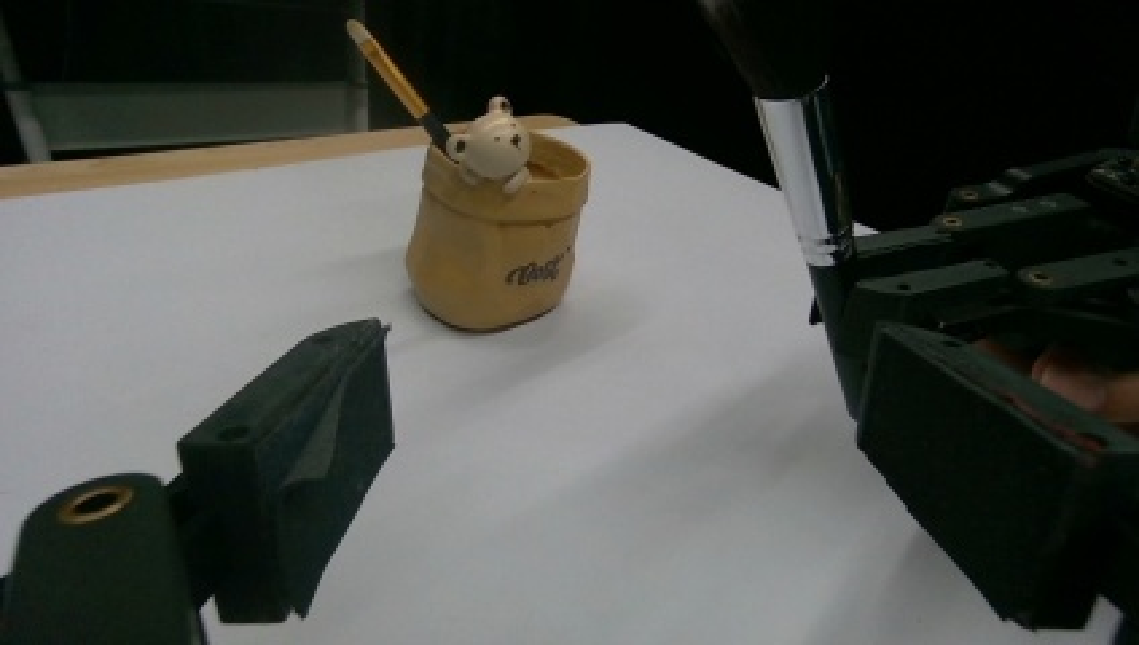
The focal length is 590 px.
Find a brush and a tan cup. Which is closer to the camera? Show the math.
Brush: pixel (366, 41), depth ≈ 23.1 cm
Tan cup: pixel (487, 262), depth ≈ 25.9 cm
Comparison: 23.1 < 25.9
Answer: brush
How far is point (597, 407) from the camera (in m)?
0.256
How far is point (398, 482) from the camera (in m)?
0.205
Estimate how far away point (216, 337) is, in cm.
24.9
